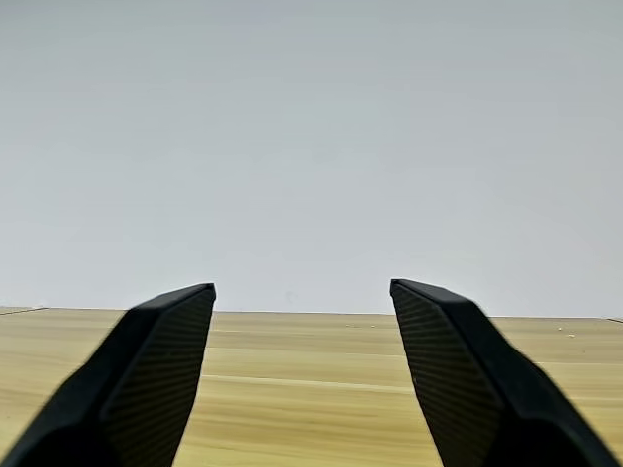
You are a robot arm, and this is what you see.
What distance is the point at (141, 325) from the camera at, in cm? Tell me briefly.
Along the camera's viewing axis, the point at (141, 325) is 6.5cm out.
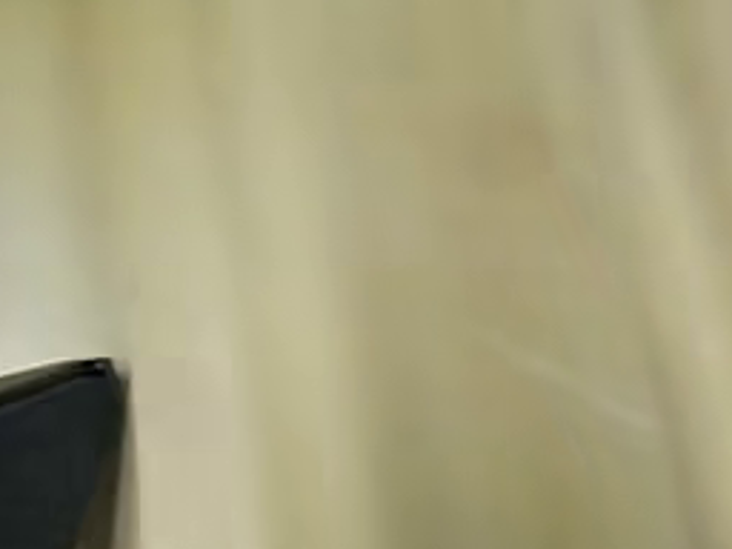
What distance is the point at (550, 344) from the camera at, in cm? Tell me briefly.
Along the camera's viewing axis, the point at (550, 344) is 12.3cm out.
